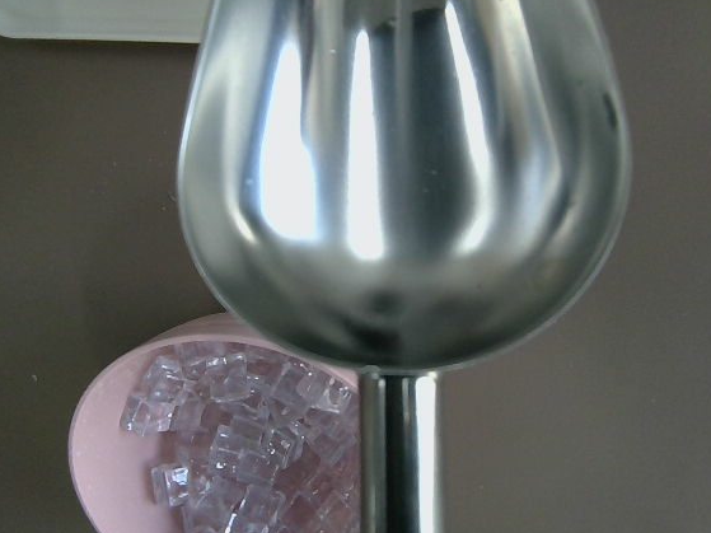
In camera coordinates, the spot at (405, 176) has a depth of 14.2 cm.
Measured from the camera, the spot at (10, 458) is 46.5 cm away.
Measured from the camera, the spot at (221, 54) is 14.8 cm away.
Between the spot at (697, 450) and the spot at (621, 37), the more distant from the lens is the spot at (697, 450).
